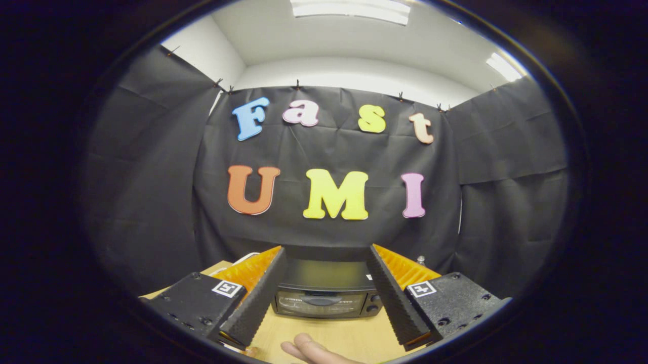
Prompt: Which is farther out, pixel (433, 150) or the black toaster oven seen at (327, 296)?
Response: Pixel (433, 150).

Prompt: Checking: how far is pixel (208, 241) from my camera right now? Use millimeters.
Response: 677 mm.

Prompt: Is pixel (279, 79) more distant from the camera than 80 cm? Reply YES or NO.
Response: YES.

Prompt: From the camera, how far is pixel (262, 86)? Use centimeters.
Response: 99.3 cm.

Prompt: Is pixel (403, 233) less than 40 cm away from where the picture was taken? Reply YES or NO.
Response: NO.

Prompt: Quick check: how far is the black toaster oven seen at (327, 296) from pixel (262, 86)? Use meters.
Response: 1.509 m.

